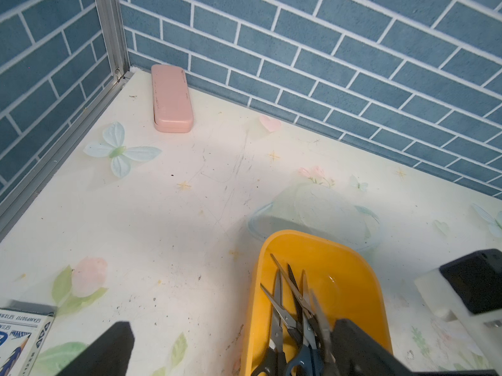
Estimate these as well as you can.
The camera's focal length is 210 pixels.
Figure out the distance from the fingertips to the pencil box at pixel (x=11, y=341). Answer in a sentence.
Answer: Measured at the fingertips, my distance to the pencil box at pixel (x=11, y=341) is 0.257 m.
